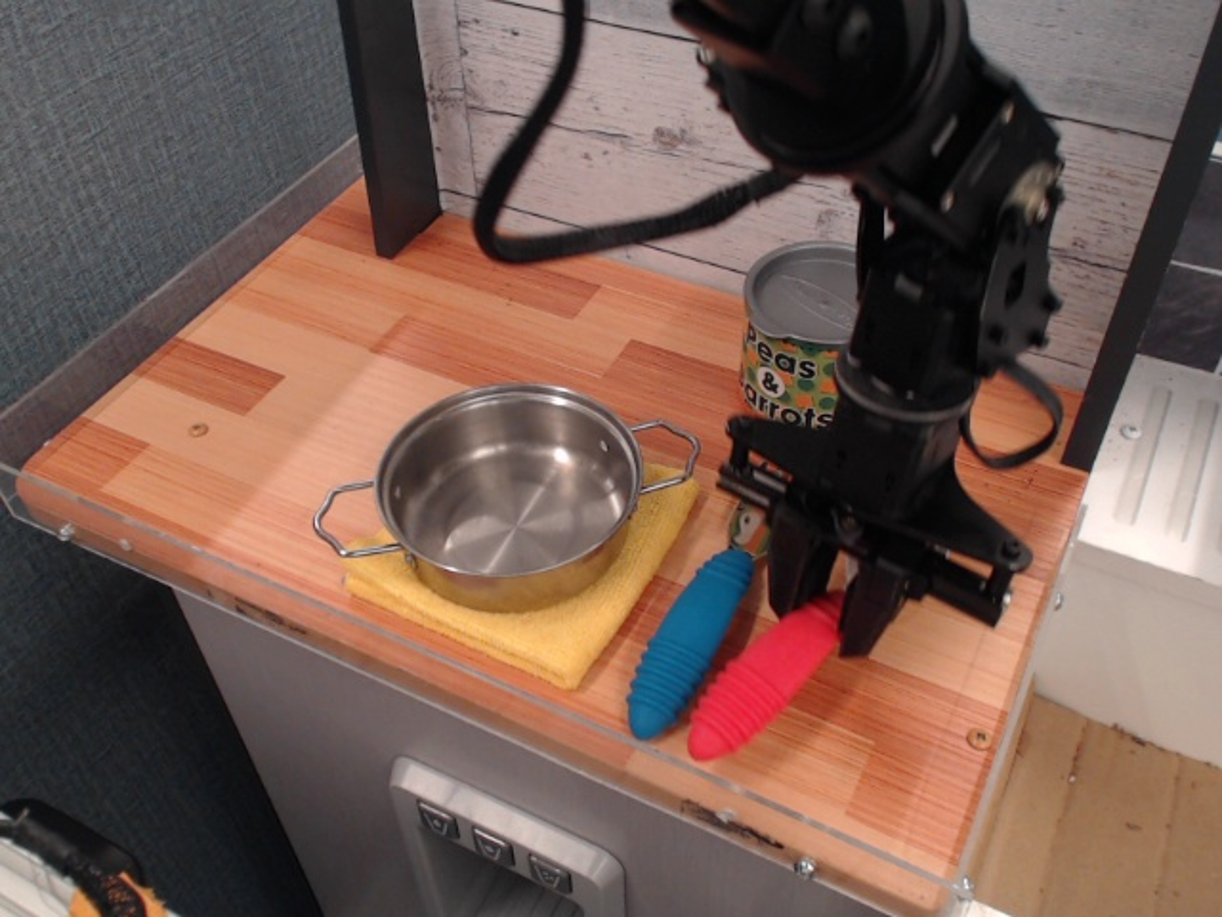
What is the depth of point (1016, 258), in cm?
28.8
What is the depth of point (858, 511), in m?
0.35
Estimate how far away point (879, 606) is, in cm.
36.9
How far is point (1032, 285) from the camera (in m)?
0.30
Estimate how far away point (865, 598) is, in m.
0.37
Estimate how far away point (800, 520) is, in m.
0.37
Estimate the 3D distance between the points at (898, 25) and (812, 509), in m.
0.19
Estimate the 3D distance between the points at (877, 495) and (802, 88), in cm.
16.5
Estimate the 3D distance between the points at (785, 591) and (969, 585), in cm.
6.2
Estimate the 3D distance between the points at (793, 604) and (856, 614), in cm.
2.5
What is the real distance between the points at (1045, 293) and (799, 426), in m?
0.10
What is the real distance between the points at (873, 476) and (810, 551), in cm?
4.1
